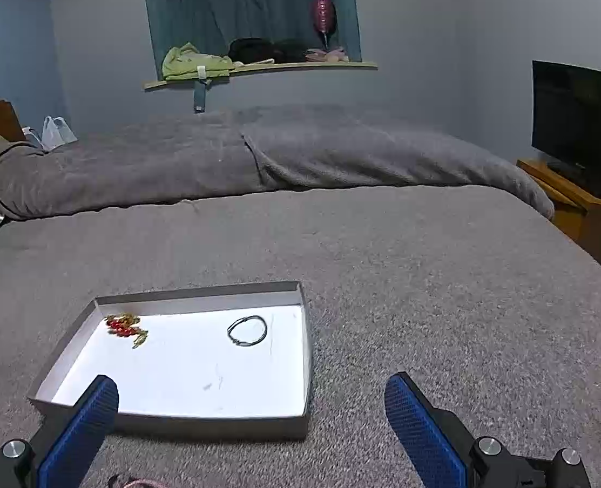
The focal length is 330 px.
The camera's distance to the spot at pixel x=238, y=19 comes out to 235.1 cm.
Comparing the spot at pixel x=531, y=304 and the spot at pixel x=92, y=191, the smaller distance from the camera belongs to the spot at pixel x=531, y=304.
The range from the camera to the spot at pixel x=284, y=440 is 24.1 cm.
